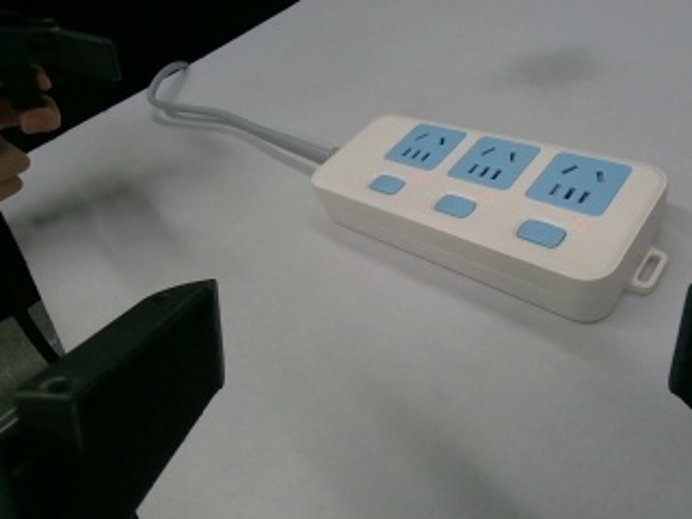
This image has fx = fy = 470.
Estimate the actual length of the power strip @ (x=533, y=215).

I'd say 17.5 centimetres.

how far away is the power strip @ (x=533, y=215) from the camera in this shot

Maybe 19.6 centimetres.

